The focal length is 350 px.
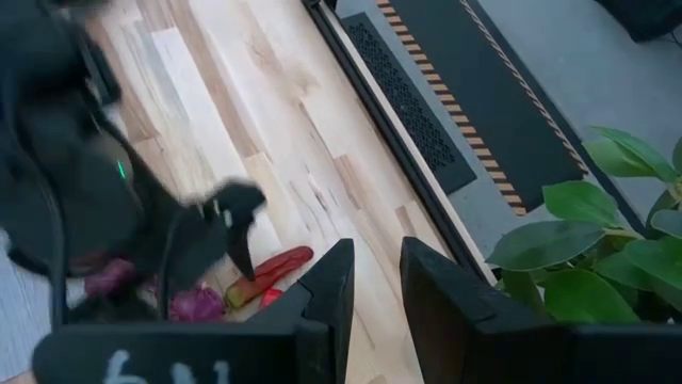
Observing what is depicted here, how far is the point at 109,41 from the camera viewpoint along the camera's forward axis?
54.6 cm

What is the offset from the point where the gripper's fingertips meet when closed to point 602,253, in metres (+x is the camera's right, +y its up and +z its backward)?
(0.102, -0.007, -0.040)

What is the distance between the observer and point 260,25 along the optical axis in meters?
0.61

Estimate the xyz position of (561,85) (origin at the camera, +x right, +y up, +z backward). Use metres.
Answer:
(1.172, 0.585, -1.845)

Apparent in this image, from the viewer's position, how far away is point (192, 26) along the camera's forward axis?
1.918 feet

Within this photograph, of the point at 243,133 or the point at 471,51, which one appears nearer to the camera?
the point at 243,133

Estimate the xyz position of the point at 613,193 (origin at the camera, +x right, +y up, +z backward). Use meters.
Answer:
(1.324, 0.002, -1.678)

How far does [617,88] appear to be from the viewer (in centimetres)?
192.2

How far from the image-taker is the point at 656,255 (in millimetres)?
117

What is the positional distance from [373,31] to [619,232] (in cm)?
99.6

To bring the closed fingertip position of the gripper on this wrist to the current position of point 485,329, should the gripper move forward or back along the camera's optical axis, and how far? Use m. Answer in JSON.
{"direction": "back", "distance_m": 0.051}

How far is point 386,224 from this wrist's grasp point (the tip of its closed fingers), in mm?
430

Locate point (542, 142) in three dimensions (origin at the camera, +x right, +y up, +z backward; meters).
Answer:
(0.976, 0.254, -1.683)

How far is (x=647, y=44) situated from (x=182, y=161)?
9.061ft

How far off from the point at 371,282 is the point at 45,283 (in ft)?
1.38

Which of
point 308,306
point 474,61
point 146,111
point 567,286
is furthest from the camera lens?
point 474,61

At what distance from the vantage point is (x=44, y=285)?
0.42m

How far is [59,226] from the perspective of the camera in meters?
0.18

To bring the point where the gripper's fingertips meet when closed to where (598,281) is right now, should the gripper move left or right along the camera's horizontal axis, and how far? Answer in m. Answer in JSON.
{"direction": "right", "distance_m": 0.094}

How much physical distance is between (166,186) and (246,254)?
21.8cm

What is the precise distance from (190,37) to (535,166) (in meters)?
1.57

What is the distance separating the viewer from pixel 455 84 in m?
1.70

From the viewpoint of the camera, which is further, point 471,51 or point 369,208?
point 471,51

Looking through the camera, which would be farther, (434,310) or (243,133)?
(243,133)

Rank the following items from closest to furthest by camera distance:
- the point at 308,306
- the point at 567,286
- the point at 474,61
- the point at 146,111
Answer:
1. the point at 308,306
2. the point at 567,286
3. the point at 146,111
4. the point at 474,61

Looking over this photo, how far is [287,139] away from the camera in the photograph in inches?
21.63

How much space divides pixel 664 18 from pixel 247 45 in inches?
99.30
